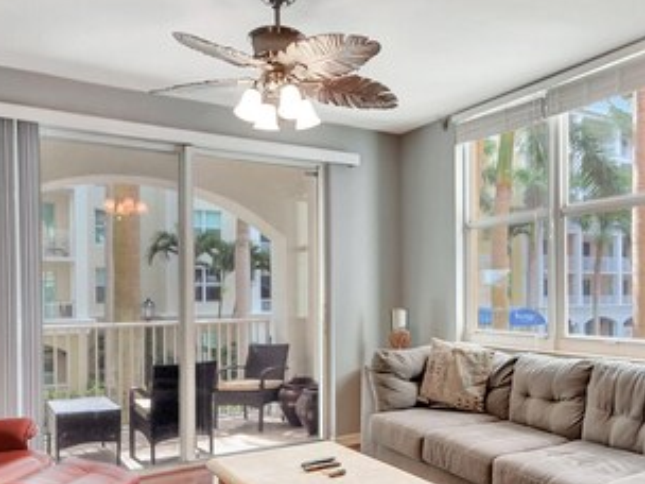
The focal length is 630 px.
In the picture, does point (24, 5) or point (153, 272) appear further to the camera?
point (153, 272)

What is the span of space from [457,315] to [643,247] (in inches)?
63.7

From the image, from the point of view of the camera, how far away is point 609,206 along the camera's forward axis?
3.66 meters

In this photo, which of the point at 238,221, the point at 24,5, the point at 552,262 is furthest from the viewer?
the point at 238,221

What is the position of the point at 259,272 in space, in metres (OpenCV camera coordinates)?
(-0.46, 0.24, 4.88)

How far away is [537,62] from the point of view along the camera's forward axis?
12.3ft

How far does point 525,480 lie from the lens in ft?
9.10

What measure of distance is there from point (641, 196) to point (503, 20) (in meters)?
1.28

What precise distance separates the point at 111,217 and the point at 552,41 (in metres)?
3.01

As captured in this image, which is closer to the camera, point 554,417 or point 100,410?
point 554,417

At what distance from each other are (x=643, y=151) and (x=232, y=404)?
331 centimetres

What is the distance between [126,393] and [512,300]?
278 cm

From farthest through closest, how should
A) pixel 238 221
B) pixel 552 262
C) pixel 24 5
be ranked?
pixel 238 221, pixel 552 262, pixel 24 5

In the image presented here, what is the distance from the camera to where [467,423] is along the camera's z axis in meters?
3.67

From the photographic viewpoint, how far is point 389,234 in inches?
213

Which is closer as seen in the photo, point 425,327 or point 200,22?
point 200,22

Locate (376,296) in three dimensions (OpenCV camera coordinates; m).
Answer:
(0.47, 0.46, 5.29)

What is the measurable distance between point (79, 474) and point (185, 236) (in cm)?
188

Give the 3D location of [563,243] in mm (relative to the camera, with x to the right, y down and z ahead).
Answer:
(1580, 8, 3997)

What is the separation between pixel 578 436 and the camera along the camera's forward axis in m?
3.24

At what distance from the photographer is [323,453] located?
3.28m

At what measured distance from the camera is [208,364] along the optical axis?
182 inches

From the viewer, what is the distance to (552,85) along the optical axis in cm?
391
